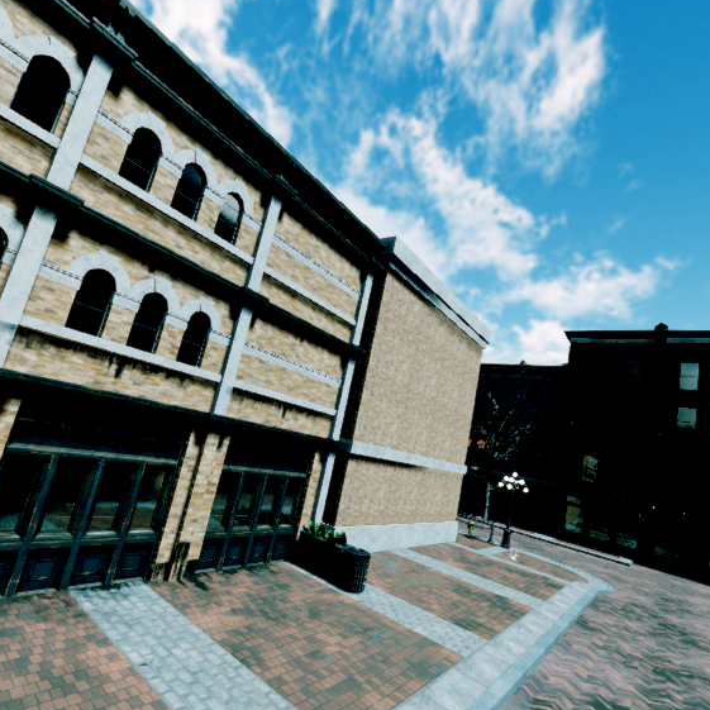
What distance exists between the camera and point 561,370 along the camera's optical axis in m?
34.4

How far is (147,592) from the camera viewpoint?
7202 millimetres

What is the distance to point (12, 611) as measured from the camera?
5.79 meters

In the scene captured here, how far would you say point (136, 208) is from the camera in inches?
294

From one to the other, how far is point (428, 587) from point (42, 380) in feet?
33.9

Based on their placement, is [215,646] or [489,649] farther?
[489,649]

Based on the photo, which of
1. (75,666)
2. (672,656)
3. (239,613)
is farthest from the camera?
(672,656)

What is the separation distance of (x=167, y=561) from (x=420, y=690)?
17.4 feet

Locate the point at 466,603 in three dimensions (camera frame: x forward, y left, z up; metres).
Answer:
(10.40, -2.92, -6.53)

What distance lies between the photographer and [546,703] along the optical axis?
21.6 feet

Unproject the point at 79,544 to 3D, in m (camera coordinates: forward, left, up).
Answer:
(6.92, 4.81, -3.31)

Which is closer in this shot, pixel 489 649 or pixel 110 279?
pixel 110 279

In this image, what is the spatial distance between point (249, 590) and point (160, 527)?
7.51ft

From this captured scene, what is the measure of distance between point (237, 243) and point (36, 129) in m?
3.76

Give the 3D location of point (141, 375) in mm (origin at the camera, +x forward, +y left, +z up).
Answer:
(7582, 4021, -386)

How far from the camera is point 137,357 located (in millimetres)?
7443

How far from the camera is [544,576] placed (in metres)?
15.4

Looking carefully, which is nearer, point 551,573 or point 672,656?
point 672,656

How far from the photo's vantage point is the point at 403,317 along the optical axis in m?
14.8

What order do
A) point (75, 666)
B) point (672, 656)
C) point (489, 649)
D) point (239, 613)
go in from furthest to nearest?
point (672, 656)
point (489, 649)
point (239, 613)
point (75, 666)

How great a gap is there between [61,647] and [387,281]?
11.9m

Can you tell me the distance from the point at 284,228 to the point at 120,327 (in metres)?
4.65

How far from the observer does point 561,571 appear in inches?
688
